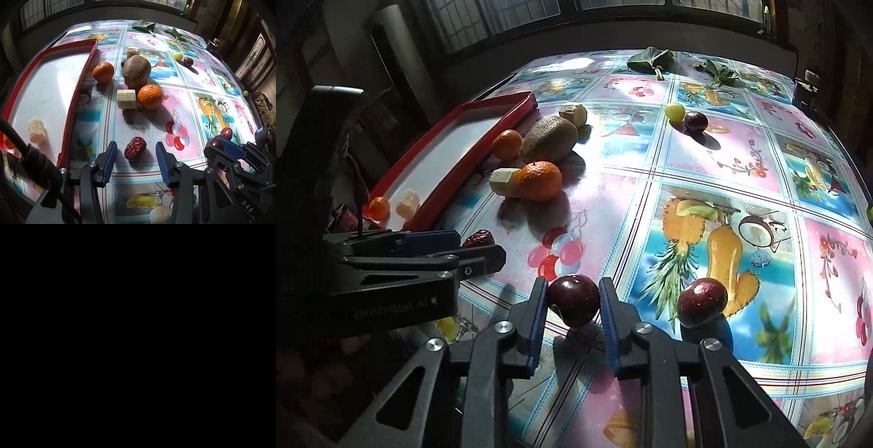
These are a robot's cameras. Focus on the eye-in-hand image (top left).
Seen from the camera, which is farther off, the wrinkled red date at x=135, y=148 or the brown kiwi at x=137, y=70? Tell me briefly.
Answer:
The more distant is the brown kiwi.
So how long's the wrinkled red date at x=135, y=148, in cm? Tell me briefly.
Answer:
Around 2.9 cm long.
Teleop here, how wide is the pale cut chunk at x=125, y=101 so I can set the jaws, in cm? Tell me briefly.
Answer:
About 2.3 cm, judging by the image.
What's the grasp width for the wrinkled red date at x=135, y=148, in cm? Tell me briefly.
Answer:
1.8 cm, roughly.
